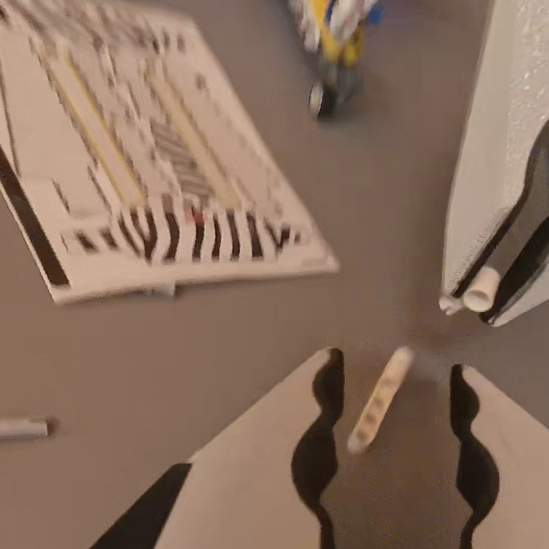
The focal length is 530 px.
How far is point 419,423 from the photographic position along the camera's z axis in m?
0.19

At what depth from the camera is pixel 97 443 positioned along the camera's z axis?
0.499 feet

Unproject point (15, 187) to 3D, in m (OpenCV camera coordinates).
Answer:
(-0.074, -0.020, 0.199)

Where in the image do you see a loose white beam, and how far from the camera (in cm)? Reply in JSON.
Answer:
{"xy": [378, 398], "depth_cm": 18.3}

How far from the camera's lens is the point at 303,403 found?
111 mm

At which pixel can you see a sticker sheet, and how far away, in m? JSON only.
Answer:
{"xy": [120, 127], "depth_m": 0.235}

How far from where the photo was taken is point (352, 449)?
0.563 feet

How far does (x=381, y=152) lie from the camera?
0.30m

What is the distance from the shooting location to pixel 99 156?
221 millimetres

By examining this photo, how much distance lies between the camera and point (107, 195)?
208 mm

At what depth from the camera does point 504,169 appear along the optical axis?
109mm
